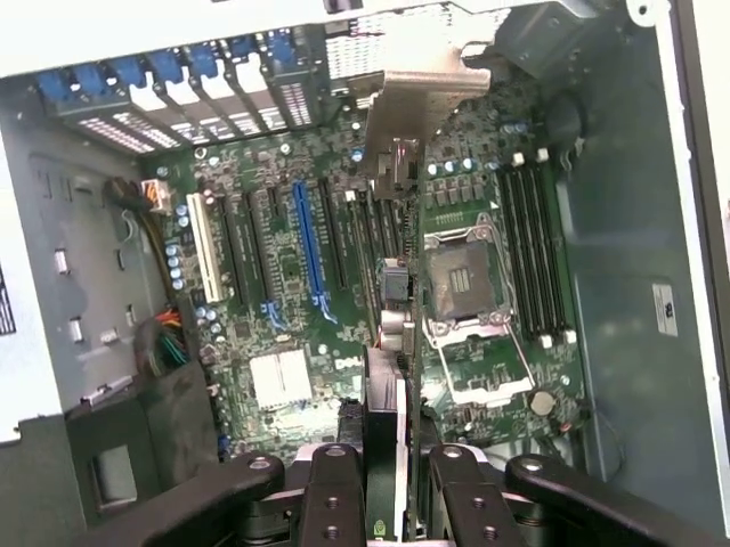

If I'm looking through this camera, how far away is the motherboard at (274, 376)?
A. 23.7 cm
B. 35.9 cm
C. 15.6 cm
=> B
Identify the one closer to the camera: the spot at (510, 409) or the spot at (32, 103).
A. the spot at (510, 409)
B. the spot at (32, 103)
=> B
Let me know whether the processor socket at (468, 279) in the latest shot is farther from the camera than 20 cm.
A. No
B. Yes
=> B
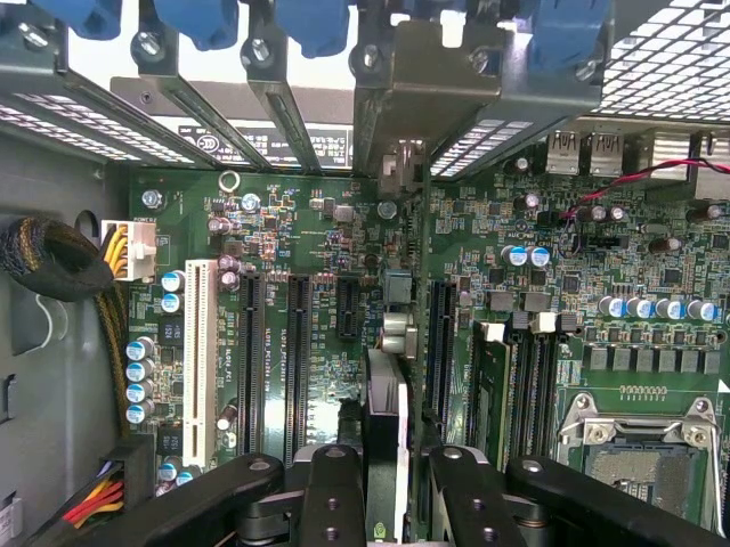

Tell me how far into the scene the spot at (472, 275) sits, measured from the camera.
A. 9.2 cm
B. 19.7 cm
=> B
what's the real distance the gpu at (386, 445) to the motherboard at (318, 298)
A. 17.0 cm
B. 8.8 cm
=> B
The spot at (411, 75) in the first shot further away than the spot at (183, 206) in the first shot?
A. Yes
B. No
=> B
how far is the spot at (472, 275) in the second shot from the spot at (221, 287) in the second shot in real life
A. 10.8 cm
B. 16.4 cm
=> A
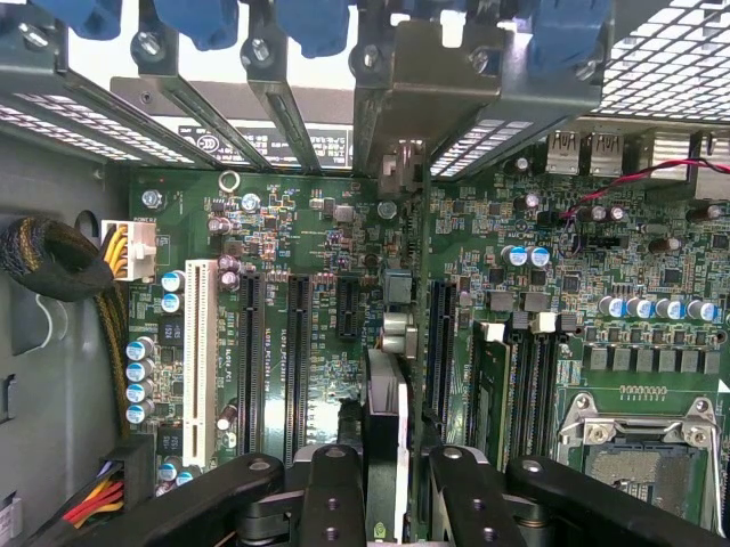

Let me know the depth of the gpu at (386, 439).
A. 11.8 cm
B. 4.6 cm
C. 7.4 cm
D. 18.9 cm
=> A
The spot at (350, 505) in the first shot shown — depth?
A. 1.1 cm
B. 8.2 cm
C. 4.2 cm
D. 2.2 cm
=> B
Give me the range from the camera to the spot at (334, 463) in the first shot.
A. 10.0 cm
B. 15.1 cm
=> A
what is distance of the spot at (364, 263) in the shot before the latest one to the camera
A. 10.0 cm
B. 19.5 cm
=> B
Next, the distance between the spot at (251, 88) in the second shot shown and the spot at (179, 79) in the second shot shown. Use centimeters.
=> 1.4 cm.
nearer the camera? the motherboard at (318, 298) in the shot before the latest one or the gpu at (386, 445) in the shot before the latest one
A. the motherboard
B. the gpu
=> B
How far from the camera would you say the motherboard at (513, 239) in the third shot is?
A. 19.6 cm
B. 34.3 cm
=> A
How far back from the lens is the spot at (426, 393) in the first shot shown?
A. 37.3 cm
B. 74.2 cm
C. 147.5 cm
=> A
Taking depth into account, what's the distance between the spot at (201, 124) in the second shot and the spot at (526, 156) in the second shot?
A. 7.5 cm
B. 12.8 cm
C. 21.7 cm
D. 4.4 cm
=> B
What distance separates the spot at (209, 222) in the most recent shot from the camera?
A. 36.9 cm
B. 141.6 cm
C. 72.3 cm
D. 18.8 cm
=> D
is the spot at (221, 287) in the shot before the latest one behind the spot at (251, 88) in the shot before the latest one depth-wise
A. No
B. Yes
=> B
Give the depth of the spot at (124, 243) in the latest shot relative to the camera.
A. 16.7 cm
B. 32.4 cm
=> A
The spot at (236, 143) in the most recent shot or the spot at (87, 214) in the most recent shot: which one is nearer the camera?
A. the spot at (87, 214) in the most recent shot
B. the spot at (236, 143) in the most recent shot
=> B
